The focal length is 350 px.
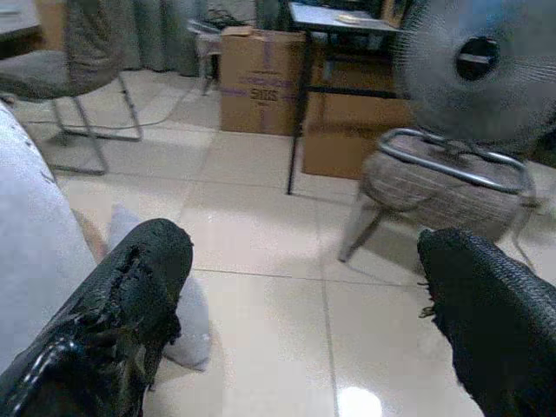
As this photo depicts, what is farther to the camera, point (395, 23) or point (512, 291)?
point (395, 23)

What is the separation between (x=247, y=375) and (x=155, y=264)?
0.912 metres

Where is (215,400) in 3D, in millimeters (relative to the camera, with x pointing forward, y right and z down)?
(837, -153, 458)

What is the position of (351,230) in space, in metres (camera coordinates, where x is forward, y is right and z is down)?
(1.148, 0.234, 0.077)

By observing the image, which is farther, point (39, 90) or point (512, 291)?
point (39, 90)

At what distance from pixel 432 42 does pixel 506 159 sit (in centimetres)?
41.9

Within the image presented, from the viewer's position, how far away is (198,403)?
0.828 m

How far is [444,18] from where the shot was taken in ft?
2.854

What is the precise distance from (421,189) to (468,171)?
152mm

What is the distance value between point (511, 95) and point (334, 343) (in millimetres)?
775

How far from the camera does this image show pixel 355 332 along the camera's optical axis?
1010 mm

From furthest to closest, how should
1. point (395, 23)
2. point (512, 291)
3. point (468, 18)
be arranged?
point (395, 23), point (468, 18), point (512, 291)

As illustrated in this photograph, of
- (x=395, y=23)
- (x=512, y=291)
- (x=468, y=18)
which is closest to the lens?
(x=512, y=291)

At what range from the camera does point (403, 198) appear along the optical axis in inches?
37.59

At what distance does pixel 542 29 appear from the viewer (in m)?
0.791

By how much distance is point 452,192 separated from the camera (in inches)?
35.31

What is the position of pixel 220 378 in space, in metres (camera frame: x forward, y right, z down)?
(0.879, -0.147, 0.426)

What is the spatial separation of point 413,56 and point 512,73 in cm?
24.4

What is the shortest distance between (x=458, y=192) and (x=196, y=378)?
803 mm

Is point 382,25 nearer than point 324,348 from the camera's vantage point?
No

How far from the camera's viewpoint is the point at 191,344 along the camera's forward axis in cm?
82.3

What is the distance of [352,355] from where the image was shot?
0.952m

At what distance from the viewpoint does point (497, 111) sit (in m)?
0.885
